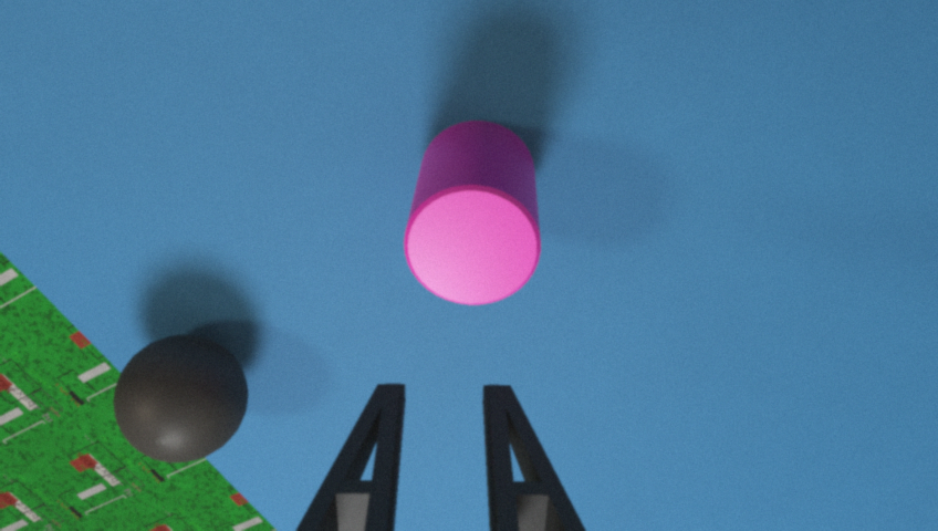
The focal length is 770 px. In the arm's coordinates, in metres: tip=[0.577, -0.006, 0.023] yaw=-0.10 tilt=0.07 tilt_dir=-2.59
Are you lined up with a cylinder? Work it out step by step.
Cylinder: pixel (475, 215)
Going straight down, the gripper lands at: (460, 237)
Offset right in the picture: about 0.004 m
Offset up in the picture: about 0.006 m
Picture right, in the arm's axes = (cos(yaw), sin(yaw)) = (cos(-0.10), sin(-0.10)) = (0.995, -0.100)
Picture up, in the arm's axes = (-sin(yaw), cos(yaw)) = (0.100, 0.995)
Move = offset right * picture right + offset up * picture up = 0.004 * (0.995, -0.100) + 0.006 * (0.100, 0.995) = (0.005, 0.006) m
New position = tip + move = (0.577, -0.006) + (0.005, 0.006) = (0.582, 0.000) m
Distance to move = sqrt(0.005^2 + 0.006^2) = 0.008 m
Lined up (within 0.02 m)? 0.008 < 0.02, so yes
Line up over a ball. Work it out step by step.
Ball: pixel (180, 398)
Going straight down, the gripper lands at: (460, 237)
Offset right in the picture: about -0.087 m
Offset up in the picture: about -0.067 m
Picture right, in the arm's axes = (cos(yaw), sin(yaw)) = (cos(-0.10), sin(-0.10)) = (0.995, -0.100)
Picture up, in the arm's axes = (-sin(yaw), cos(yaw)) = (0.100, 0.995)
Move = offset right * picture right + offset up * picture up = -0.087 * (0.995, -0.100) + (-0.067) * (0.100, 0.995) = (-0.093, -0.058) m
New position = tip + move = (0.577, -0.006) + (-0.093, -0.058) = (0.484, -0.064) m
Distance to move = sqrt((-0.093)^2 + (-0.058)^2) = 0.110 m
Lined up before moving (within 0.02 m)? 0.110 >= 0.02, so no
